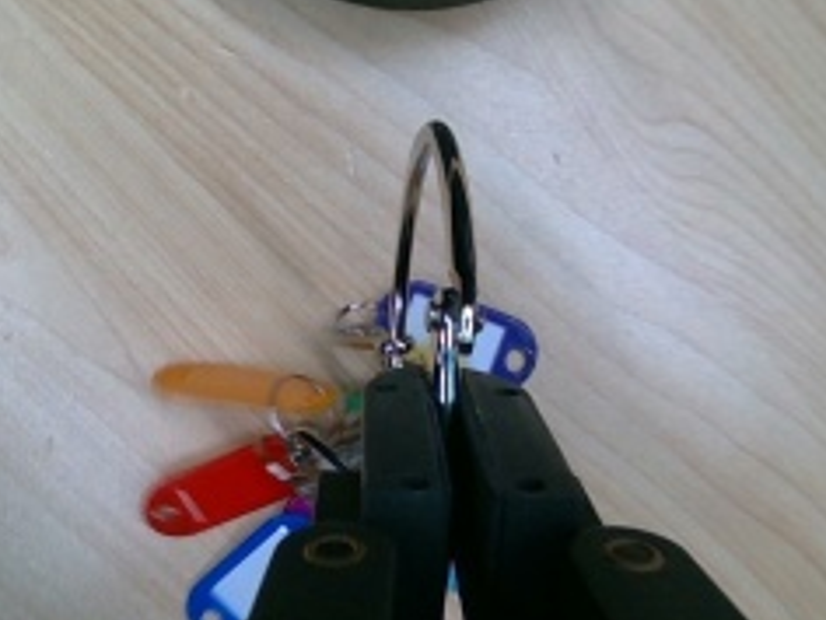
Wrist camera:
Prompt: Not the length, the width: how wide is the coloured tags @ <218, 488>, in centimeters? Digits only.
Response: 1.7

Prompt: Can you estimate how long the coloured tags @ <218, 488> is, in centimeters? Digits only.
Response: 4.2

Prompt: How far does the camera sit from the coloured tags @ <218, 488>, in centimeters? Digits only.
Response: 20.6

